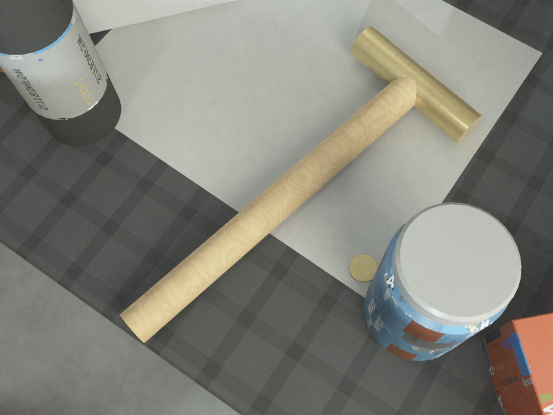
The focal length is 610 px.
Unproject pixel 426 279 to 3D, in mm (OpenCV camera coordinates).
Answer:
(73, 35, 299)

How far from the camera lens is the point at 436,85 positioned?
0.45 m

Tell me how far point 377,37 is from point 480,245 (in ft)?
0.73

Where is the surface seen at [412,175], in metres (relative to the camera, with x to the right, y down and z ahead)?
(0.101, -0.024, 0.452)

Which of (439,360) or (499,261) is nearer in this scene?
(499,261)

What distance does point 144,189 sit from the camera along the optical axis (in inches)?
17.82

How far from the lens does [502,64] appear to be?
487 mm

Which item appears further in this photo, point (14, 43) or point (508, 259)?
point (14, 43)

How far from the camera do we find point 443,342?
330 mm

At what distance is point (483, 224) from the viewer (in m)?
0.31

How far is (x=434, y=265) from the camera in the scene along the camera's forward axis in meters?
0.30

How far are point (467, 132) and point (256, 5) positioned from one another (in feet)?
0.67

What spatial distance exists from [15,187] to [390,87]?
289mm

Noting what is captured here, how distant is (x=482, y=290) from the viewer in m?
0.30

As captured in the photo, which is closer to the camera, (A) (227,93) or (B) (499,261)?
(B) (499,261)

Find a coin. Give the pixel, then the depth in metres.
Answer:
[362,268], 0.424 metres

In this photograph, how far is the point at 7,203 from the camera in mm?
450

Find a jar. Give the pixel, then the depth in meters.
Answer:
[442, 281], 0.298 meters

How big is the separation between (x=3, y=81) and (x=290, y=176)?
25.1 centimetres

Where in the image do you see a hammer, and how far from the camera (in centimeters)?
(308, 176), 42.6 centimeters
